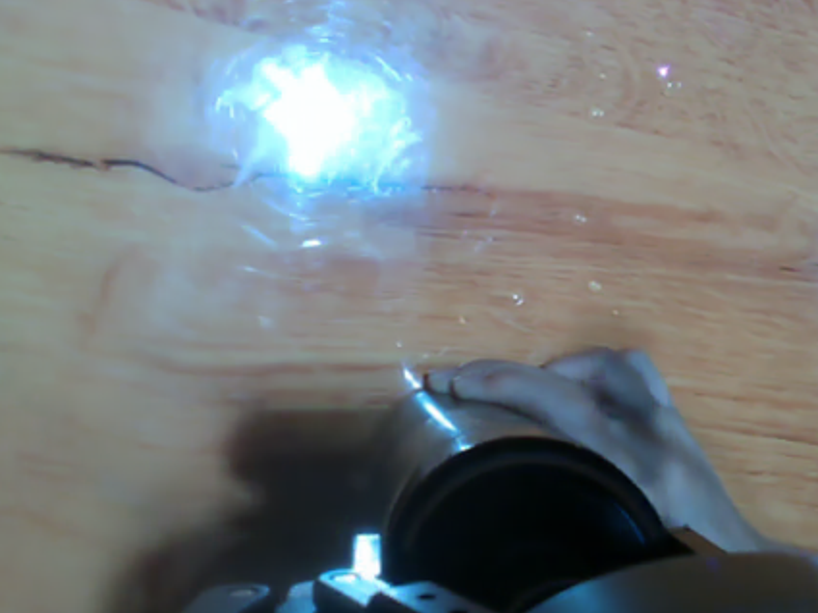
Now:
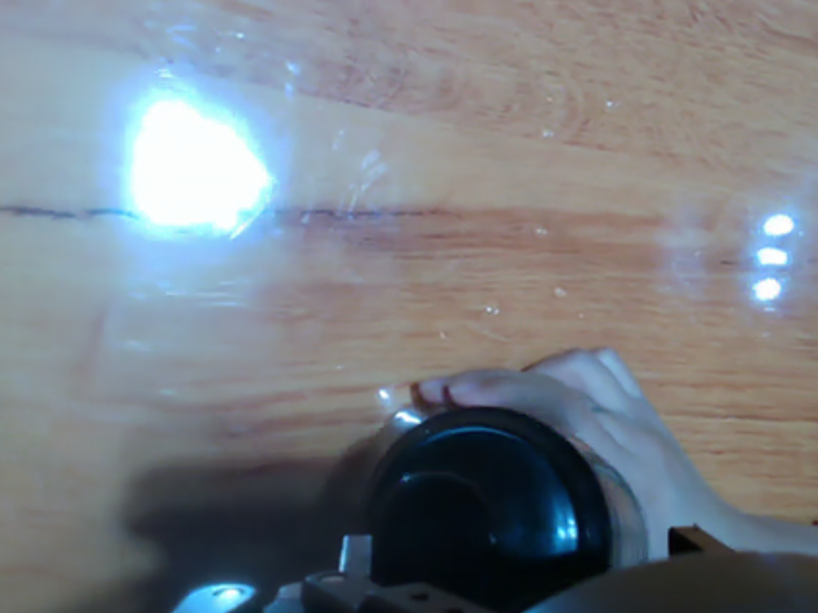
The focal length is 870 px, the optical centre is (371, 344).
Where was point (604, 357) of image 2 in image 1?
[633, 359]
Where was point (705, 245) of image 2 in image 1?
[763, 248]
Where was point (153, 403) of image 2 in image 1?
[157, 362]
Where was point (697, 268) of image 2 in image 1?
[752, 272]
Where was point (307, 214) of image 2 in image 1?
[329, 182]
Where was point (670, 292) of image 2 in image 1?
[718, 295]
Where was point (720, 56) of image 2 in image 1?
[802, 41]
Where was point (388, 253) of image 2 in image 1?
[412, 229]
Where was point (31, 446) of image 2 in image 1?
[35, 393]
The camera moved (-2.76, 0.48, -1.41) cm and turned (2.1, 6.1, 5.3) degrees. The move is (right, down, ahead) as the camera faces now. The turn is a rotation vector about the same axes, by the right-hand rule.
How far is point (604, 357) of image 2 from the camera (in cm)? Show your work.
Same point in image 1: (633, 359)
Lens distortion: small
Corrected for the turn = (633, 359) rotated by (-2.1, -6.1, -5.3) degrees = (537, 371)
Parallax in x = 537 − 604 = -67 px
Pixels from centre = 537 − 371 = 166 px
Depth = (focal length × move right − pixels from centre × move ahead) / parallax = (870 × (-2.76) − 166 × (-1.41)) / (-67) = (-2401.2 − (-234.06)) / (-67) = -2167.14 / (-67) = 32.3 cm
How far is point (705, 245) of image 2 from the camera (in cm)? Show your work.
Same point in image 1: (763, 248)
Lens distortion: small
Corrected for the turn = (763, 248) rotated by (-2.1, -6.1, -5.3) degrees = (647, 253)
Parallax in x = 647 − 705 = -58 px
Pixels from centre = 647 − 371 = 276 px
Depth = (focal length × move right − pixels from centre × move ahead) / parallax = (870 × (-2.76) − 276 × (-1.41)) / (-58) = (-2401.2 − (-389.16)) / (-58) = -2012.04 / (-58) = 34.7 cm
